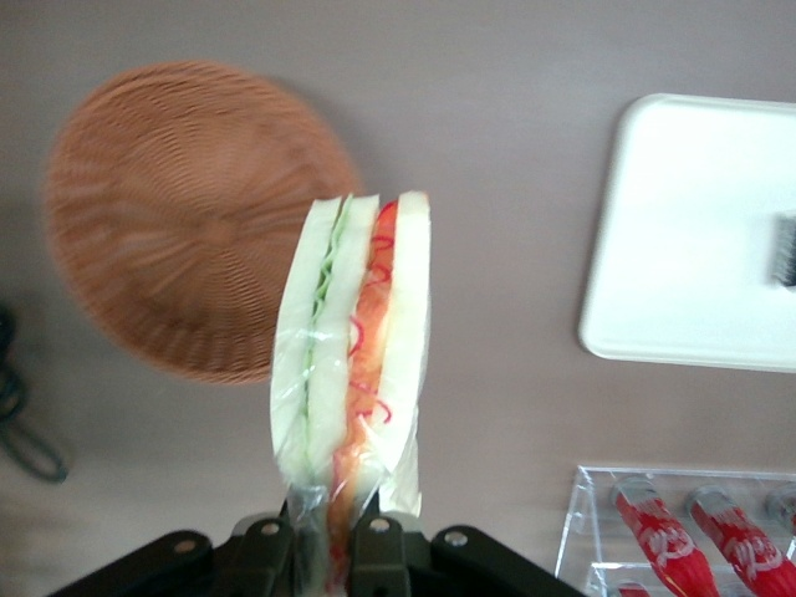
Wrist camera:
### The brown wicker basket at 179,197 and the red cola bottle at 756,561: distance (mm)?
675mm

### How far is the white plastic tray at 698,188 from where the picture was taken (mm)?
474mm

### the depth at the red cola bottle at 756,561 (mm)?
482mm

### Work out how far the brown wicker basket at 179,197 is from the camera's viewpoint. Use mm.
465mm

